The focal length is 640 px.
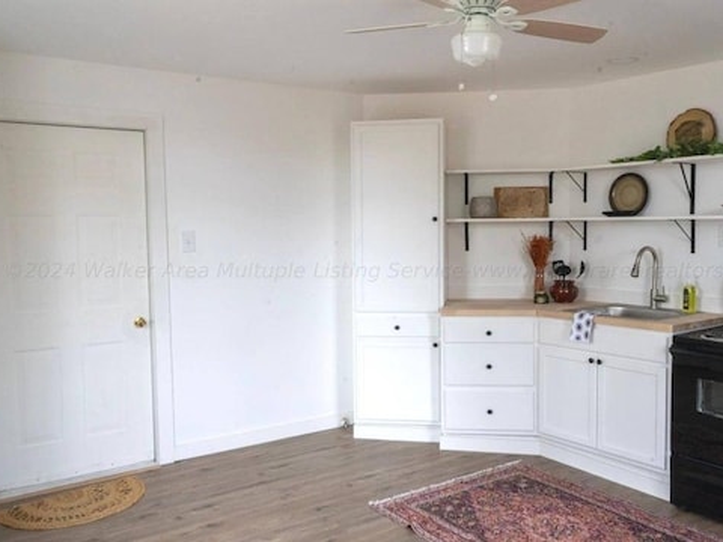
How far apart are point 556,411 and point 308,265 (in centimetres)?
182

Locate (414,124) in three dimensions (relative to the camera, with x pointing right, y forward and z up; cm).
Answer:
(33, 395, 91)

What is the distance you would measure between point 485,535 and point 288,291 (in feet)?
6.67

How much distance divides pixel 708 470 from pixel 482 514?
1.06 m

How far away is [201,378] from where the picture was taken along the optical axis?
12.9 feet

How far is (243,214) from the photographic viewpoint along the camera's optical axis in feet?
13.1

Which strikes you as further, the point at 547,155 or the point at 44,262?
the point at 547,155

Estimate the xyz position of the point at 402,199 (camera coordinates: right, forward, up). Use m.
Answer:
(0.26, 3.99, 0.45)

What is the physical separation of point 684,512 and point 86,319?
3.23 metres

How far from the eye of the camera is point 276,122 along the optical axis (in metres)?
4.09

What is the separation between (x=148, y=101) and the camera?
3.68 meters

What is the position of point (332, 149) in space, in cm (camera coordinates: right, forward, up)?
(-19, 429, 81)

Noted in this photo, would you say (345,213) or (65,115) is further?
(345,213)

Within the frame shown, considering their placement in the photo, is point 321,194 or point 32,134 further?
point 321,194

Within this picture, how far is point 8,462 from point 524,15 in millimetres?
3310

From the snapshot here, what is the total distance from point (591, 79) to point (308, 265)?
2.14m

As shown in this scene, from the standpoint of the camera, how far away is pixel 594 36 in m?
2.24

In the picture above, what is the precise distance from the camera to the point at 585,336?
135 inches

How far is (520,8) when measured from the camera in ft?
6.78

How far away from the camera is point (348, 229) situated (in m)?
4.37

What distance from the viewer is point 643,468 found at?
3230mm
